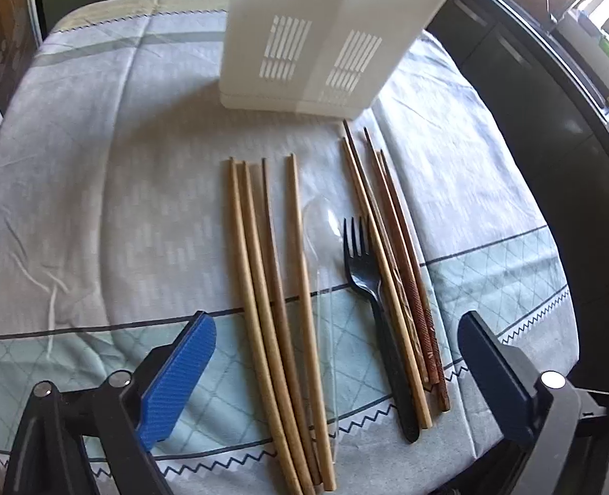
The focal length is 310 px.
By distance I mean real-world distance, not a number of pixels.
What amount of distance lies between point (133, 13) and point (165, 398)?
41.7 centimetres

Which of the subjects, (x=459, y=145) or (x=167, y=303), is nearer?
(x=167, y=303)

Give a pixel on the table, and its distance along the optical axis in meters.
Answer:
[86, 183], 0.186 meters

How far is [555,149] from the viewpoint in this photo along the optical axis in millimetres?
601

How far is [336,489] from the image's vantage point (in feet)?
0.520

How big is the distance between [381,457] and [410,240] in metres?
0.168

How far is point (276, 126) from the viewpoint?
24.8cm

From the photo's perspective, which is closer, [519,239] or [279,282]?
[279,282]

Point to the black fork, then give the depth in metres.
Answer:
[369,284], 0.214 metres

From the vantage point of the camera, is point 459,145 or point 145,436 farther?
point 459,145

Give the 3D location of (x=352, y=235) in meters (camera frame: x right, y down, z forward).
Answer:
(0.035, -0.009, 0.228)

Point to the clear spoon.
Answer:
(323,219)

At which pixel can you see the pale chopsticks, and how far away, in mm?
(265,304), 191 mm

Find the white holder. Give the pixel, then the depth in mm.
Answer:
(318,21), 166 mm

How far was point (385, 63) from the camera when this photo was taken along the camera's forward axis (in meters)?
0.205

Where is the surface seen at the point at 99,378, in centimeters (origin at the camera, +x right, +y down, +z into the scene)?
(-12.8, 8.1, 14.8)

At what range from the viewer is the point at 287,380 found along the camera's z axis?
0.593 ft

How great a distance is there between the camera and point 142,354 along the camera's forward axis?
0.530ft

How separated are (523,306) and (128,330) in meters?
0.341

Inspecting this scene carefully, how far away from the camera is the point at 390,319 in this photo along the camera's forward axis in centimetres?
21.3

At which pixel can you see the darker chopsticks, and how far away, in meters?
[399,264], 0.232 meters

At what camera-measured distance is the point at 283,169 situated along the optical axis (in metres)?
0.234

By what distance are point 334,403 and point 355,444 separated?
0.111 feet
